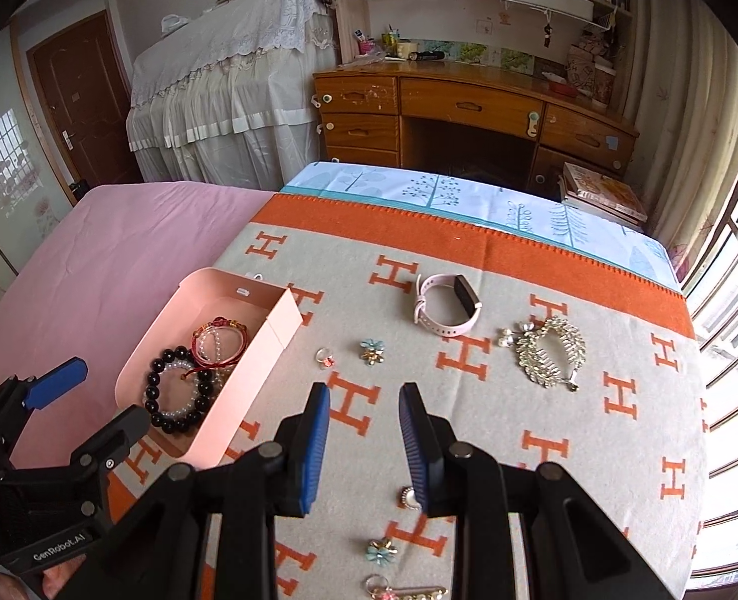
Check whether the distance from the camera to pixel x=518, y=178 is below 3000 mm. Yes.
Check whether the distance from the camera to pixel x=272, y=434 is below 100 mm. No.
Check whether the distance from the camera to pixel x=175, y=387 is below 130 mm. No.
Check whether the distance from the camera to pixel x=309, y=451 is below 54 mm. No.
